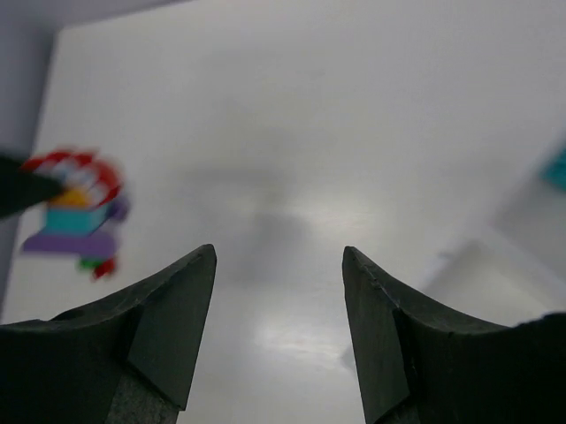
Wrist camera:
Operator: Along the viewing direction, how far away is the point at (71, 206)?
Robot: About 29.0 cm.
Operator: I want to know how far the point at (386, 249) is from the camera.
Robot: About 36.4 cm.
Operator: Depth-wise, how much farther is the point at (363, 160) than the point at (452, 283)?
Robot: About 5.0 cm.
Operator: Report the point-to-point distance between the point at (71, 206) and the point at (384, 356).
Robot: About 29.7 cm.
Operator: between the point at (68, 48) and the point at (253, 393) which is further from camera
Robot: The point at (68, 48).
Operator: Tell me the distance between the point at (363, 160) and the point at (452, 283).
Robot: About 15.6 cm.
